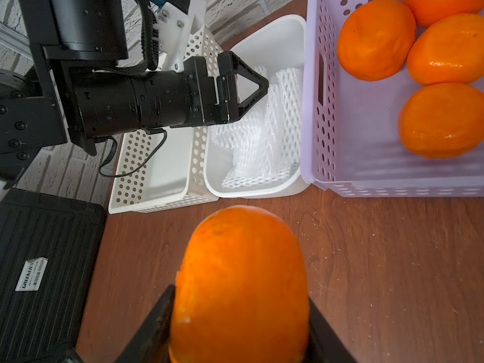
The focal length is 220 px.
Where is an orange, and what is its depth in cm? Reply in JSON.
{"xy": [379, 31], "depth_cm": 21.8}
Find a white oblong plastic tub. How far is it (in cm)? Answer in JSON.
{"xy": [272, 48], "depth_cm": 35.1}
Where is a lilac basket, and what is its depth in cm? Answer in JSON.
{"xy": [357, 160], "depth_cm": 25.6}
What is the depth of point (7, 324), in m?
0.457
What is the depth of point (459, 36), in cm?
19.2
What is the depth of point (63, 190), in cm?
65.8
